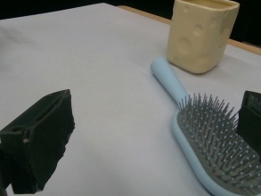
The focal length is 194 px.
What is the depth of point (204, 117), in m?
0.213
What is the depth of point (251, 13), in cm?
161.4
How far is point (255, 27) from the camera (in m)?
1.664
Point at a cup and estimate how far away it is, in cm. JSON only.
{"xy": [202, 32], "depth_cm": 28.4}
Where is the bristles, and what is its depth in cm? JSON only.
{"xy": [217, 144], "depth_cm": 18.6}
